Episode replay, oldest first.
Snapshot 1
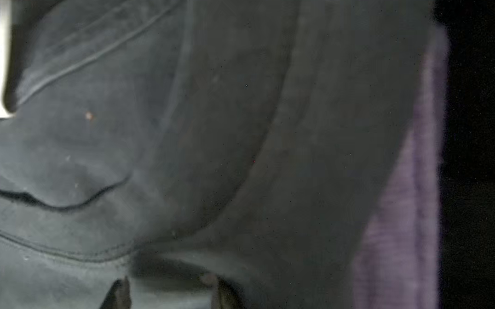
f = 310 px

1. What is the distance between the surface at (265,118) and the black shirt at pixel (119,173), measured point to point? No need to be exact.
Approximately 5 cm
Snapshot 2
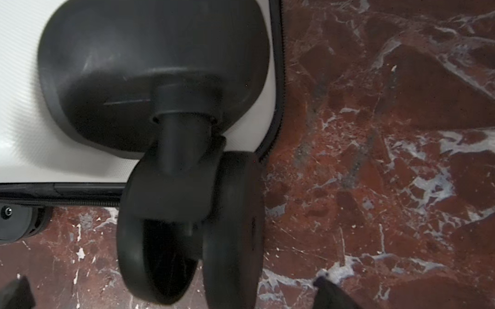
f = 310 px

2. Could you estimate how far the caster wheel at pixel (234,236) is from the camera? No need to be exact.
Approximately 10 cm
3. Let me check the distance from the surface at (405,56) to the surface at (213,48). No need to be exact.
Approximately 25 cm
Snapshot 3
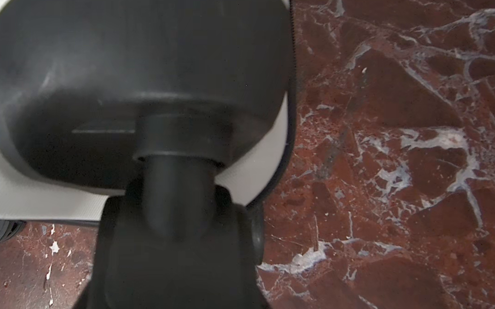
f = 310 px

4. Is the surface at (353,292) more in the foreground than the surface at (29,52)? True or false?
False
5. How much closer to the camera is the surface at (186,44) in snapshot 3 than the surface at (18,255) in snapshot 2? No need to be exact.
25 cm
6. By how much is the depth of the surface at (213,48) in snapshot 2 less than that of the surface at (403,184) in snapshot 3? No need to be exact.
22 cm
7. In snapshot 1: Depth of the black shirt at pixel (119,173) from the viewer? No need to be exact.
Approximately 9 cm
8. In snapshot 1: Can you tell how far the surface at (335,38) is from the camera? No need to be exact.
Approximately 7 cm
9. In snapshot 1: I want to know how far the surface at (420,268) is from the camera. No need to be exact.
Approximately 8 cm
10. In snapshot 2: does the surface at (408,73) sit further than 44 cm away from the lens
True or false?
False
